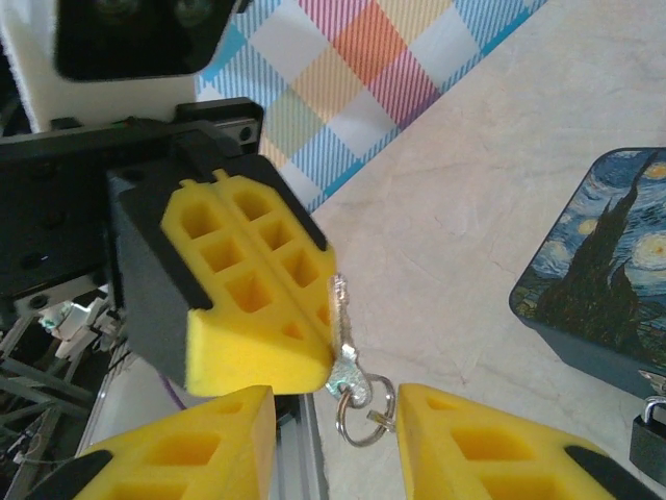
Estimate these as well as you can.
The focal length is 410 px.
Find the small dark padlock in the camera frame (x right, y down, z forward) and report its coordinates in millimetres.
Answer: 162, 92, 205
